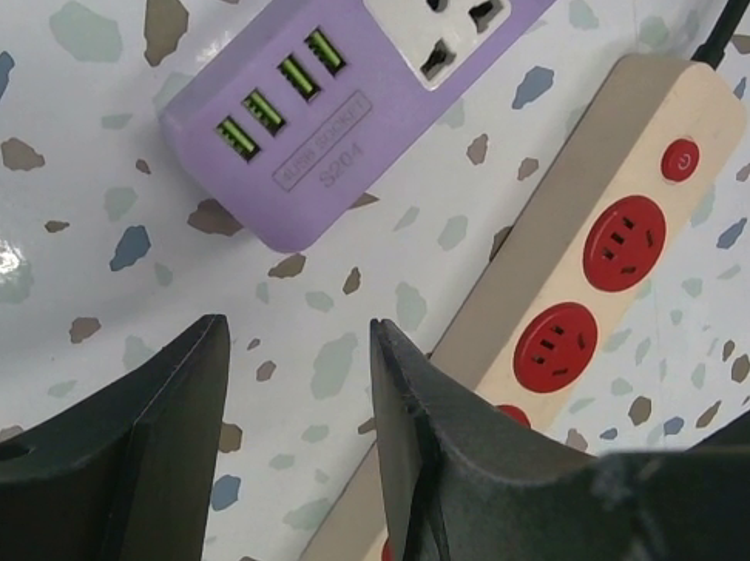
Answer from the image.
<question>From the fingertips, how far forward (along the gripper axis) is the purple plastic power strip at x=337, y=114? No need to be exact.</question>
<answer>roughly 5 cm</answer>
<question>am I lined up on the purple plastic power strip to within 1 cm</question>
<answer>no</answer>
